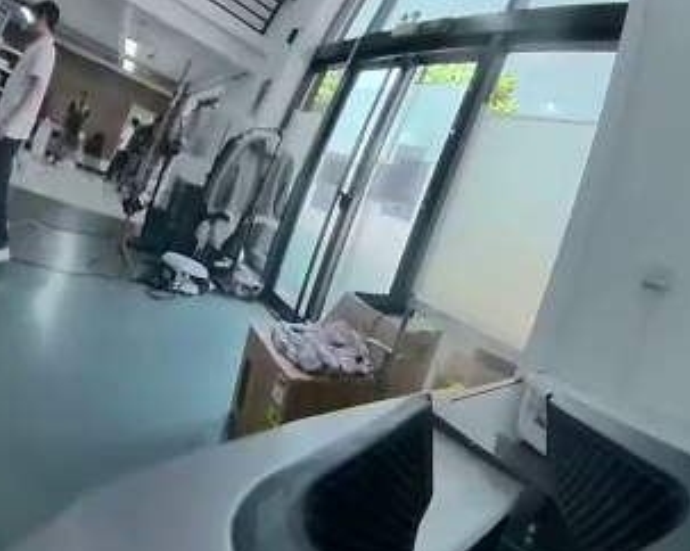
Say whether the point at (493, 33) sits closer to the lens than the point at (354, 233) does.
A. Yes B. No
A
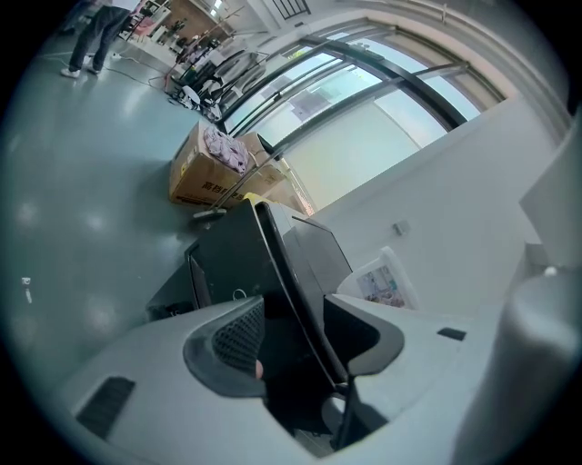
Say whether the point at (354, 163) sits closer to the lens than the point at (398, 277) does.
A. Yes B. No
B
